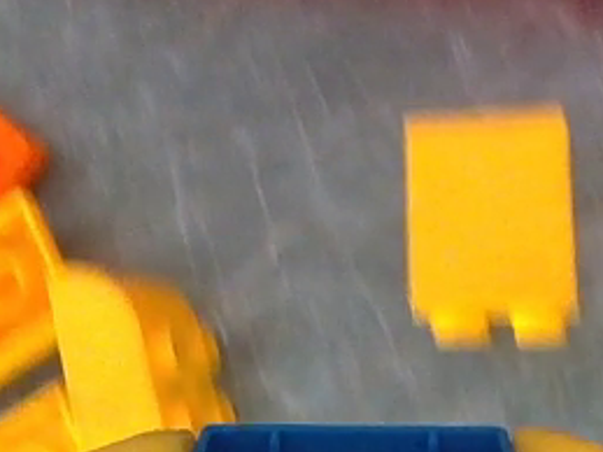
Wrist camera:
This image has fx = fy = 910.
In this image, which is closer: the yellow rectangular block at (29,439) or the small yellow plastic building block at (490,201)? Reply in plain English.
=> I'd say the small yellow plastic building block.
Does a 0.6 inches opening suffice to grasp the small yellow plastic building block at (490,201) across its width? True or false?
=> false
